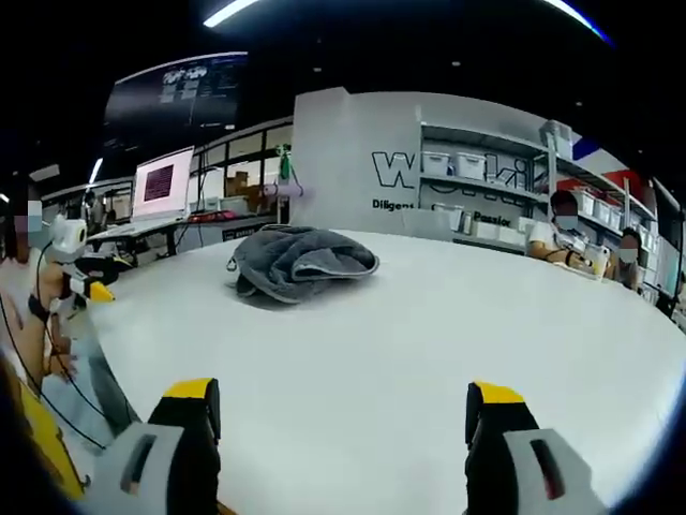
Question: Say which is more distant from the camera: point (313, 219) or point (506, 407).
Answer: Point (313, 219) sits farther back.

Question: For this image, determine the depth of point (369, 373). A rough figure will do.
Answer: Depth: 20 cm.

Question: distance from camera to point (340, 311)? A rough figure will do.
Answer: Roughly 33 cm.

Question: Depth to point (519, 172), please. A rough figure will do.
Answer: I'd say 195 cm.

